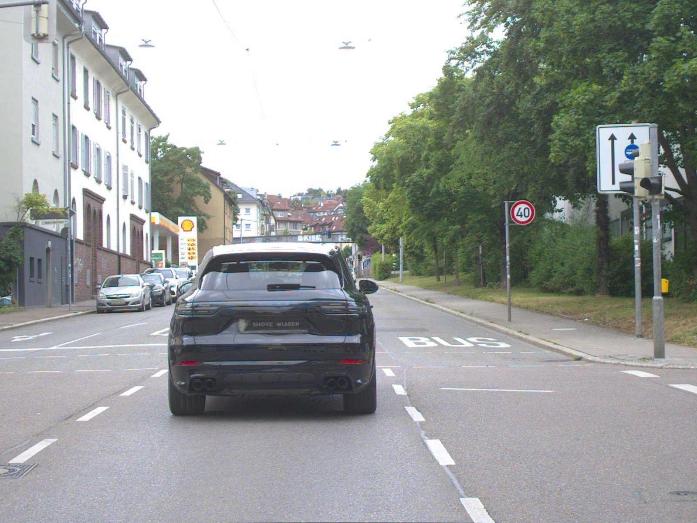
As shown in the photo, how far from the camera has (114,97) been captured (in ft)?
240

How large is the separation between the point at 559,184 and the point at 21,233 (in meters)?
20.2

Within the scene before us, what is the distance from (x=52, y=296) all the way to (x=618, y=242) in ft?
71.7

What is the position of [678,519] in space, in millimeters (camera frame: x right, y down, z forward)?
(1876, 1458, 8501)

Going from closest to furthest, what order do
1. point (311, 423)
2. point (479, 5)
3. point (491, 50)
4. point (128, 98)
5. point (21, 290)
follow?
point (311, 423) → point (491, 50) → point (479, 5) → point (21, 290) → point (128, 98)

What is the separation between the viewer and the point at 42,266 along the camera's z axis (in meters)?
54.6

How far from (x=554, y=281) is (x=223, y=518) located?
5005 centimetres

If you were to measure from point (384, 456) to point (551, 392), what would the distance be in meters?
5.96

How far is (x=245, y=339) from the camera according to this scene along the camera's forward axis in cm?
1323

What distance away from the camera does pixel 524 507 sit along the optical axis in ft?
29.0

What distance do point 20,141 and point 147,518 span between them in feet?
155

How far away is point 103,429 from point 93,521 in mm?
4826

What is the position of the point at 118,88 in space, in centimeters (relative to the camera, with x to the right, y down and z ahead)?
(-1146, -859, 7444)

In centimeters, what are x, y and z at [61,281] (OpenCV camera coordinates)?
(-1139, 78, 5921)

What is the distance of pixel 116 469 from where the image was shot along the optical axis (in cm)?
1073

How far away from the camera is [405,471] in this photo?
34.3 ft

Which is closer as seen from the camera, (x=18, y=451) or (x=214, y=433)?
(x=18, y=451)

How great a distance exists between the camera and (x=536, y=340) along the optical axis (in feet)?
97.8

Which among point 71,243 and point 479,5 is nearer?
point 479,5

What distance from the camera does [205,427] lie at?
1337cm

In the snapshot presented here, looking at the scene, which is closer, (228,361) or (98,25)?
(228,361)

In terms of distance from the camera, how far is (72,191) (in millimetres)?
61542

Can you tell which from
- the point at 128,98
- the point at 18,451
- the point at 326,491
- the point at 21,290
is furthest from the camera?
the point at 128,98
